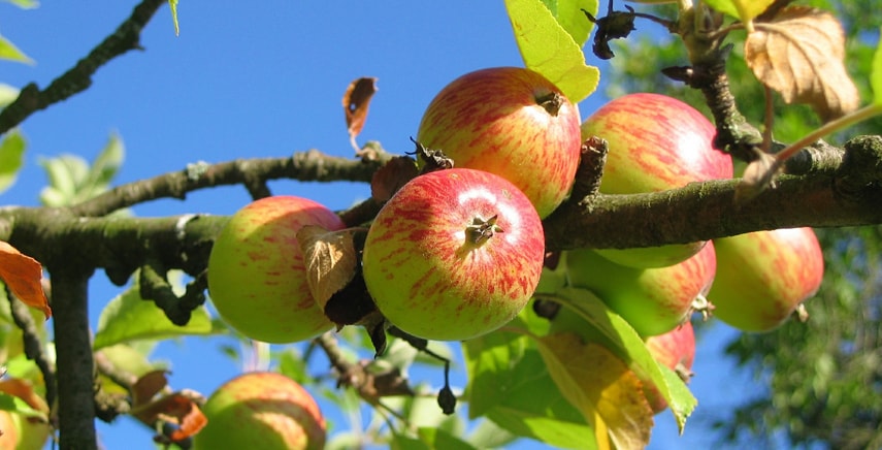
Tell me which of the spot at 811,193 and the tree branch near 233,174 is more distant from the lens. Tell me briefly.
The tree branch near 233,174, by depth.
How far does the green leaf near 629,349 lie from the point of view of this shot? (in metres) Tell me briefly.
The green leaf near 629,349 sits about 0.61m away.
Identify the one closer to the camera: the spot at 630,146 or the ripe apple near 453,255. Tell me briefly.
The closer one is the ripe apple near 453,255.
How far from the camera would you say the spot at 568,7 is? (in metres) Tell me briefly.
Roughly 0.59m.
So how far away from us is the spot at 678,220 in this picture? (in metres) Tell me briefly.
Roughly 0.53m.
